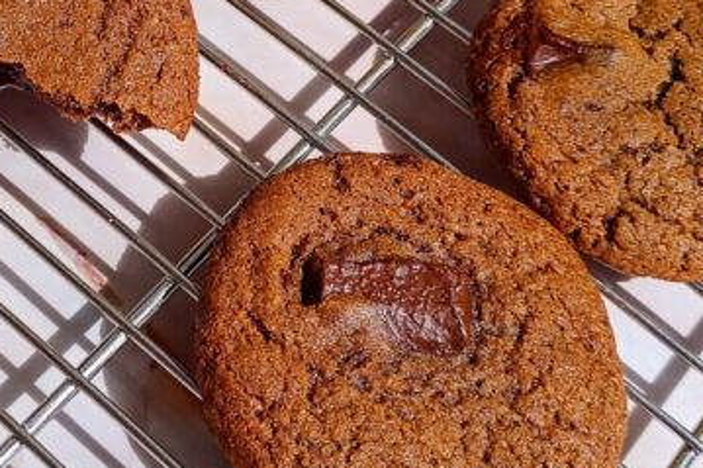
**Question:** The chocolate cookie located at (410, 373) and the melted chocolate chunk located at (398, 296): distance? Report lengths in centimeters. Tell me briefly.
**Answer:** About 1.4 cm.

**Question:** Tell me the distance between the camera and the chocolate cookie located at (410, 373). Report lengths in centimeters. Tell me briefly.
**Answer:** About 40.7 cm.

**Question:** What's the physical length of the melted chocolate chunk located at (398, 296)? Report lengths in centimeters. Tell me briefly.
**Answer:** 3.3 cm or so.

